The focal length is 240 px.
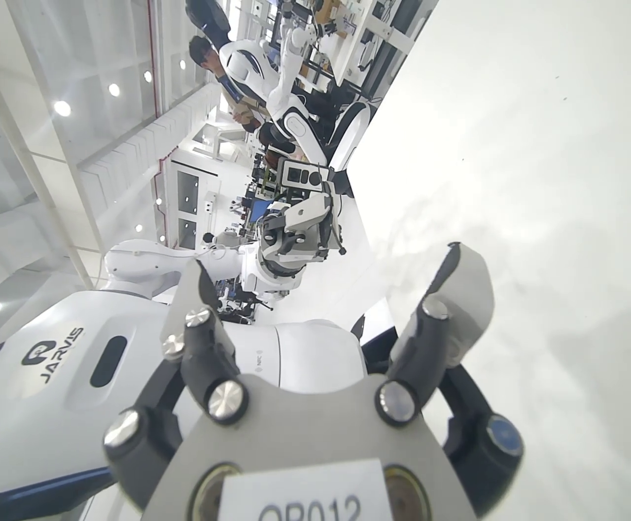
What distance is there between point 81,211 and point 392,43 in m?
4.418

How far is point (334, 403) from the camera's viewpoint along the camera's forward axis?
0.057m

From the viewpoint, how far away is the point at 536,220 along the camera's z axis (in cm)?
19.0

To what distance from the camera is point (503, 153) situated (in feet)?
0.757

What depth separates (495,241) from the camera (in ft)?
0.711

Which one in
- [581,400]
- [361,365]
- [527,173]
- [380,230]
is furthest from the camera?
[361,365]

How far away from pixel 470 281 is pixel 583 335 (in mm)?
151

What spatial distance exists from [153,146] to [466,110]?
18.181ft

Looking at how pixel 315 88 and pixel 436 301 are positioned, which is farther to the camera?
pixel 315 88

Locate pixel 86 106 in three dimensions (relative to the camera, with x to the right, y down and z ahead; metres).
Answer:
(-3.448, -2.061, 3.203)

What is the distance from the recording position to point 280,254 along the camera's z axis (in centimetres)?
23.5

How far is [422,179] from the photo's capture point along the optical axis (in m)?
0.332

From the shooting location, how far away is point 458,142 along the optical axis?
0.940ft

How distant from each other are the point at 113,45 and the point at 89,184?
6.972 ft

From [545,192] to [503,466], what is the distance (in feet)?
0.724

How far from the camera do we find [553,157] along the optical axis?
0.190 m

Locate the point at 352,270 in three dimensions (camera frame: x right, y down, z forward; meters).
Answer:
(0.276, 0.189, 1.824)

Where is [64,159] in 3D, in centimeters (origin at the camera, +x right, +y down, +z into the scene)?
(-328.2, -111.4, 278.5)

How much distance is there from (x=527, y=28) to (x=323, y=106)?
2.238 meters

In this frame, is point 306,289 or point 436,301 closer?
point 436,301

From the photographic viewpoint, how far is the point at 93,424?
27.9cm

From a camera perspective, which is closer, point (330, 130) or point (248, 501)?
point (248, 501)

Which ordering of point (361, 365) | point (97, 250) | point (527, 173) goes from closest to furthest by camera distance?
point (527, 173), point (361, 365), point (97, 250)
